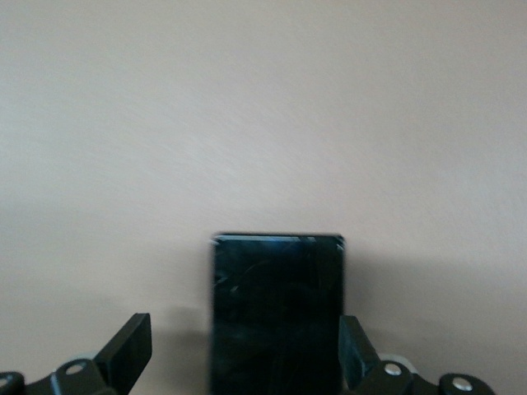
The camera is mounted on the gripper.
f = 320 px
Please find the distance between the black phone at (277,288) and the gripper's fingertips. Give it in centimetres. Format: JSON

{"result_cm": 2.6}

